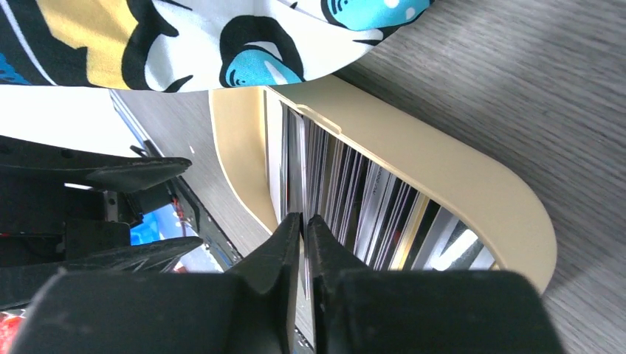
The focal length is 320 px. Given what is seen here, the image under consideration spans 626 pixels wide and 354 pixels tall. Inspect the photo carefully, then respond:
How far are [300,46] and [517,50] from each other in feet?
0.232

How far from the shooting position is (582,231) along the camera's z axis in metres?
0.109

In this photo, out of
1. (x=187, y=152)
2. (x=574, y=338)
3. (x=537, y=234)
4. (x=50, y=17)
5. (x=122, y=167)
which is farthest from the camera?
(x=187, y=152)

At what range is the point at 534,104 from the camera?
4.13 inches

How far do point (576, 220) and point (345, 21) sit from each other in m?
0.103

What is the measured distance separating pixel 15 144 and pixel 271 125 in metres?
0.170

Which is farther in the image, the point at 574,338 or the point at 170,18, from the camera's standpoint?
the point at 574,338

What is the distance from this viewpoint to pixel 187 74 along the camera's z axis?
0.345 ft

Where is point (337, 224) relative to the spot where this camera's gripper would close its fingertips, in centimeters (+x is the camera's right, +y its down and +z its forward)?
(1.9, 0.6, 2.9)

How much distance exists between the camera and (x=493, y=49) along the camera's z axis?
0.352 ft

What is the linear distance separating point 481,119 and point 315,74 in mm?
65

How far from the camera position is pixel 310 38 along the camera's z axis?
106 mm

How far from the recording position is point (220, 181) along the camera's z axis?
37.8 cm

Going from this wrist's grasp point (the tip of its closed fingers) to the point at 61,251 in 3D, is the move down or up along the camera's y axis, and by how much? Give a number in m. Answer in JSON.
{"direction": "down", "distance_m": 0.032}

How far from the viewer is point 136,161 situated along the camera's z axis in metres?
0.237

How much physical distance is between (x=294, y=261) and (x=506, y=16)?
0.102m

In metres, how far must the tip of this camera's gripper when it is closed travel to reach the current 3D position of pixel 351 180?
0.031

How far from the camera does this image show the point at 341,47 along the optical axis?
0.107 meters

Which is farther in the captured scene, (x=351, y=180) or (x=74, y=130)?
(x=74, y=130)

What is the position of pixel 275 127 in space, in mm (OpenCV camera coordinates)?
(-21, -33, 198)

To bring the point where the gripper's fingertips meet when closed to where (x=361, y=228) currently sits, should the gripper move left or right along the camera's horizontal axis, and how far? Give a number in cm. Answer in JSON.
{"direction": "right", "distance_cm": 3.0}

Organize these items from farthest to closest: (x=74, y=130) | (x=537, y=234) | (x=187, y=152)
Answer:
(x=74, y=130) > (x=187, y=152) > (x=537, y=234)

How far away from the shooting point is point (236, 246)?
434mm

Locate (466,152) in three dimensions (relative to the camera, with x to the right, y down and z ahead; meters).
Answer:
(0.057, -0.010, 0.115)

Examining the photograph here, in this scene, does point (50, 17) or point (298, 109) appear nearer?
point (50, 17)

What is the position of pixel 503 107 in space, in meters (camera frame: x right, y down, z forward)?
(0.069, -0.026, 0.112)

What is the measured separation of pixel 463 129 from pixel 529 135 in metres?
0.023
